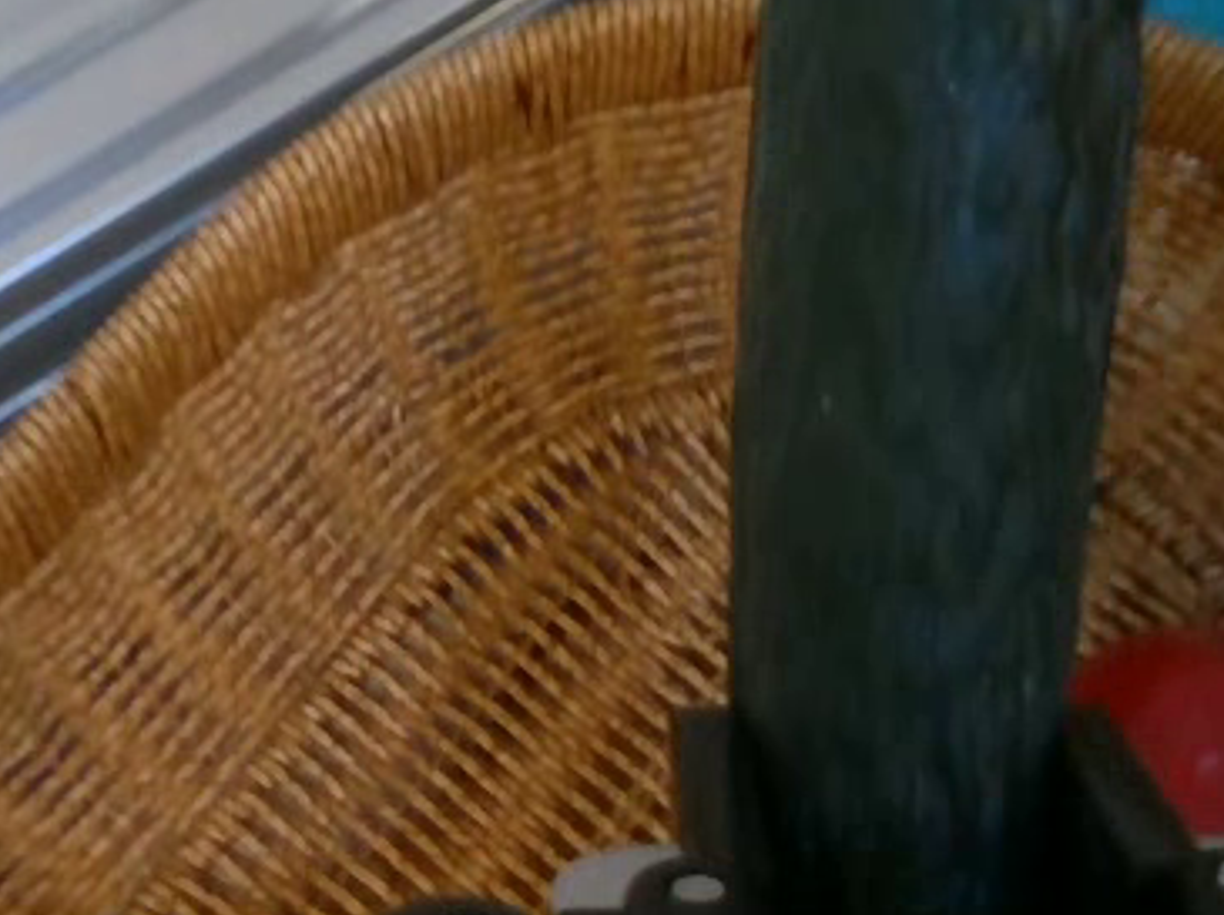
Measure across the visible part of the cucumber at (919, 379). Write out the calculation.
Real size ≈ 2.8 cm
Opposite edges: (740, 367), (1105, 392)
Size in pixels = √((1105 - 740)² + (392 - 367)²) = 366 px
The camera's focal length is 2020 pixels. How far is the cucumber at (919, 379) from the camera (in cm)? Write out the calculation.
Depth = focal length · real size / size in pixels = 2020 · 2.8 / 366 = 15.5 cm
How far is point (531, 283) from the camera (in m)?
0.39
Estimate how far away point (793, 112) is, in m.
0.15
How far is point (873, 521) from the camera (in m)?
0.15
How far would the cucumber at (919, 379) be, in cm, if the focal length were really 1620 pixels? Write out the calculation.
Depth = focal length · real size / size in pixels = 1620 · 2.8 / 366 = 12.4 cm
